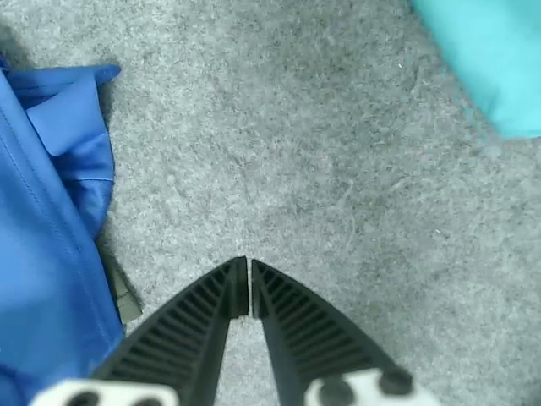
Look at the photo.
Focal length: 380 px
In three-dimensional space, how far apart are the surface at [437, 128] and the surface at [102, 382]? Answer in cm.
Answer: 21.9 centimetres
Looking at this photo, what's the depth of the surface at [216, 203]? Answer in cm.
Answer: 24.4 centimetres
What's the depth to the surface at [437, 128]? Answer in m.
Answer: 0.229 metres
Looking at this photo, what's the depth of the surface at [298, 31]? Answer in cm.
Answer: 22.3 centimetres
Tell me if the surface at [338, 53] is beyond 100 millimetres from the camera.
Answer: yes
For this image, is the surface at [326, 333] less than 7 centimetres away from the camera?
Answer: no
